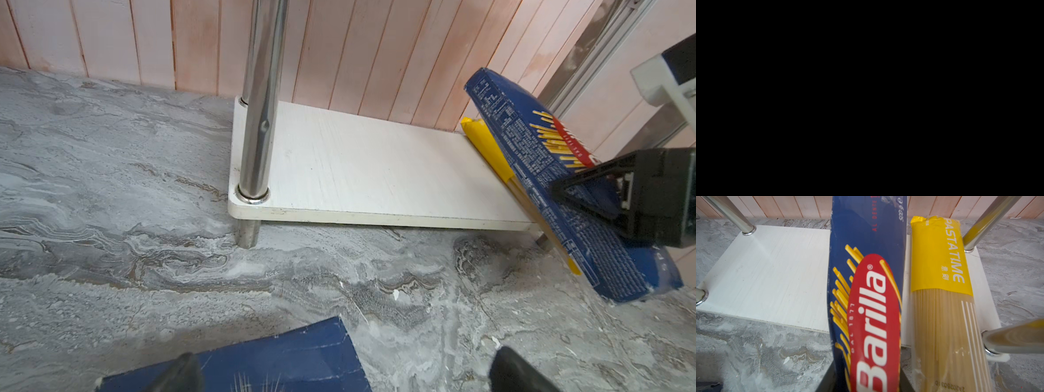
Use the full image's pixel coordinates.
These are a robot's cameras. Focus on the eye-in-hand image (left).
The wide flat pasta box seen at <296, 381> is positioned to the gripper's left.
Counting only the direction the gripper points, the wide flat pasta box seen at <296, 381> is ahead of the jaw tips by 1.9in.
